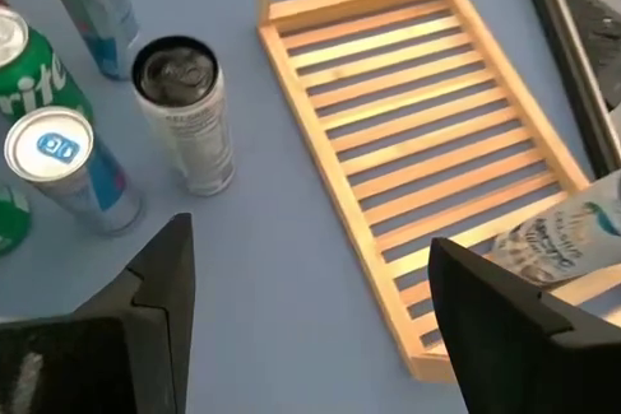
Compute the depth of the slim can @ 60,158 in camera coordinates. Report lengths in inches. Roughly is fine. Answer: Maybe 10 inches.
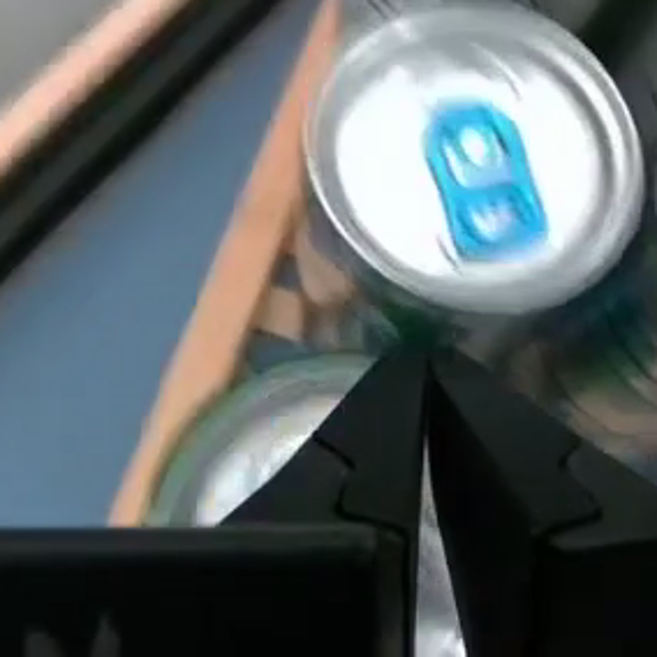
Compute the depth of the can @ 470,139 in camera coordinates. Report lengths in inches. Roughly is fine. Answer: Maybe 5 inches.
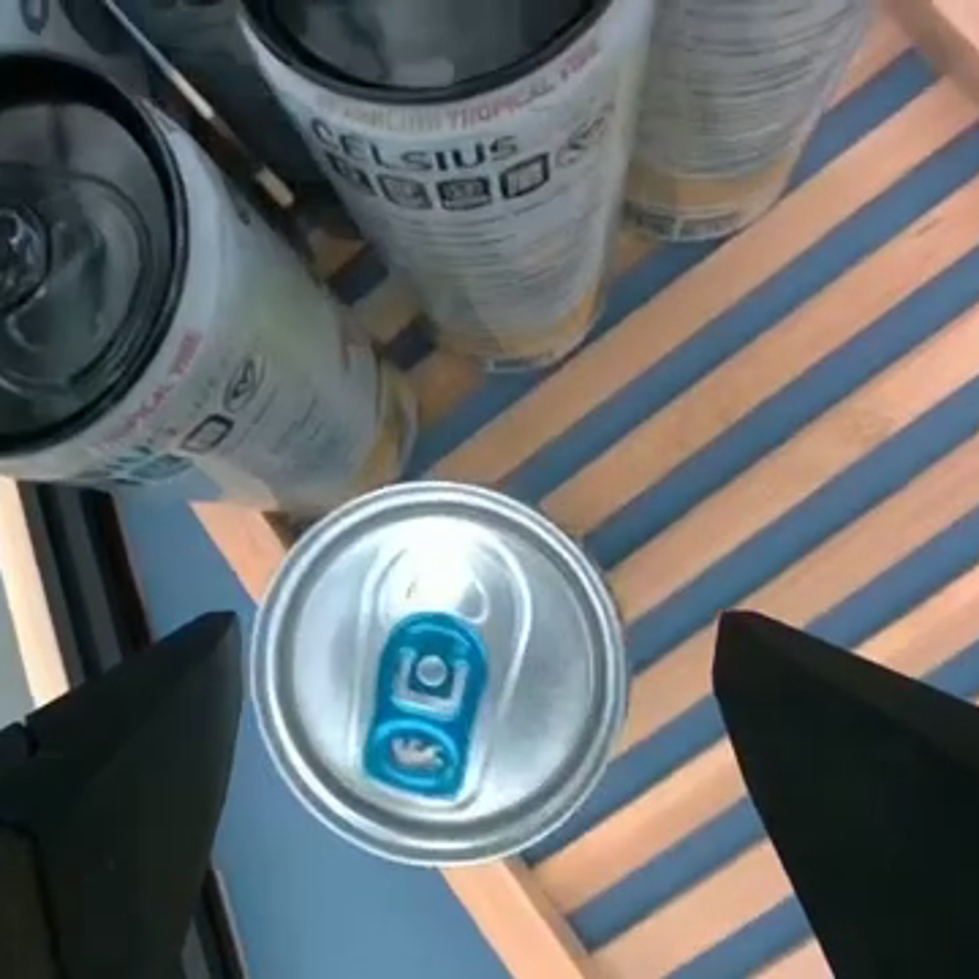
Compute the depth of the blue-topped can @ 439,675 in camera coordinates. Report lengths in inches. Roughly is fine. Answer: Maybe 5 inches.
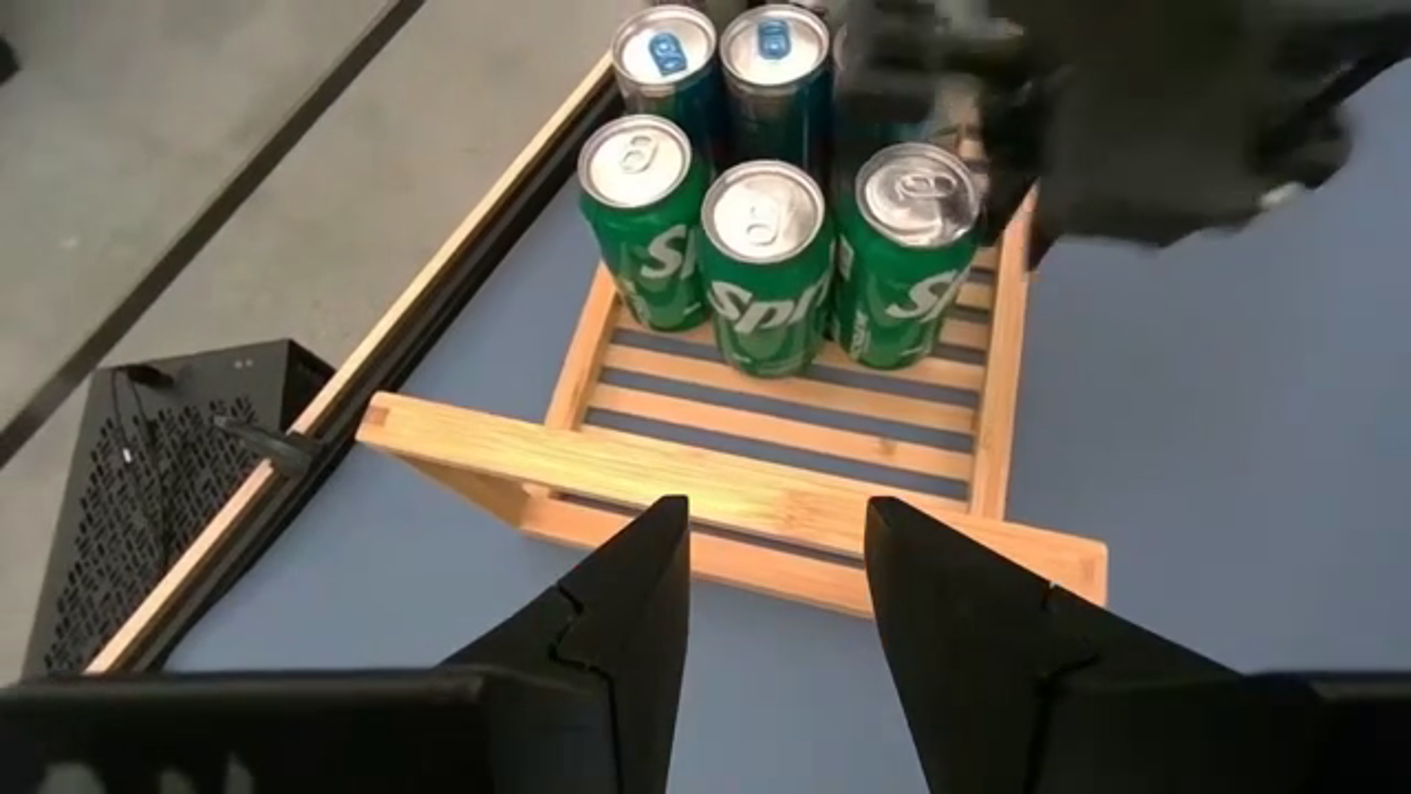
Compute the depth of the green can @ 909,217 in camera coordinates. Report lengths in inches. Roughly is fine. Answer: Maybe 12 inches.
